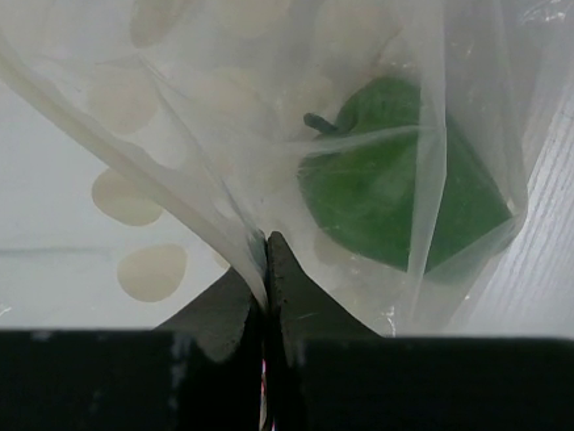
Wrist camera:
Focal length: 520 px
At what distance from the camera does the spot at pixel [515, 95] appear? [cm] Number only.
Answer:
25.9
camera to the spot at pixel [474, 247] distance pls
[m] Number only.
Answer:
0.283
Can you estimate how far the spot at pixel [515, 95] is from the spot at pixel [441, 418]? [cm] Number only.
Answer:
26.2
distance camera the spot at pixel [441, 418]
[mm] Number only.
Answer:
31
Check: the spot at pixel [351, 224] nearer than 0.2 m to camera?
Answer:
No.
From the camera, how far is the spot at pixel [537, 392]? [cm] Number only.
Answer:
3.2
